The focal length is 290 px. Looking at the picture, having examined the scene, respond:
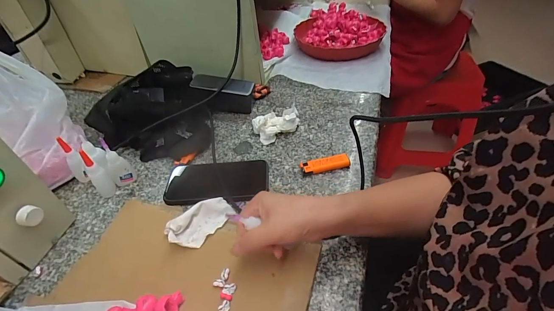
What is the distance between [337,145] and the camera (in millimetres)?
531

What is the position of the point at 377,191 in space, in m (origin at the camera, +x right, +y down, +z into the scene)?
(0.122, 0.044, 0.353)

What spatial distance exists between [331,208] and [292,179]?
0.16 metres

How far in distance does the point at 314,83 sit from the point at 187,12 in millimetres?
335

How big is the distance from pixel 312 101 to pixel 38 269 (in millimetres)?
542

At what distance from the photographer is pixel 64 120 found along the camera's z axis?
0.58 m

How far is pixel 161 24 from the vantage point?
0.71m

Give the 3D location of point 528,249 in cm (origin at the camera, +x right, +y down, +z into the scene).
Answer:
(15.6, 5.9, 18.1)

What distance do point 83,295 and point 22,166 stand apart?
179 mm

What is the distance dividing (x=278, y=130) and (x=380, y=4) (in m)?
0.84

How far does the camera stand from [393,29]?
3.070 feet

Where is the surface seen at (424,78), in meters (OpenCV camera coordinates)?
(0.535, -0.280, 1.055)

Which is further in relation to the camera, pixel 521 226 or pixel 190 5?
pixel 190 5

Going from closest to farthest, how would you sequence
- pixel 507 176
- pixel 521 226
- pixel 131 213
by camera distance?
pixel 521 226 < pixel 507 176 < pixel 131 213

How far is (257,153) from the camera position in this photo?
530mm

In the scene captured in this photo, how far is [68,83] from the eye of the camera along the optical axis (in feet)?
2.57

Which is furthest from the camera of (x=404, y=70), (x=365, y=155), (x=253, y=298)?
(x=404, y=70)

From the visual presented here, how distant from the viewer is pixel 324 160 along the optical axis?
48.2cm

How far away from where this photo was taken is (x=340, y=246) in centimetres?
38.1

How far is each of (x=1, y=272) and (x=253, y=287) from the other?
313 mm

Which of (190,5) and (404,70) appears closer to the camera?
(190,5)

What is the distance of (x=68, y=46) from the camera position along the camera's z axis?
2.525 feet

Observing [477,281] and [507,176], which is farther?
[507,176]
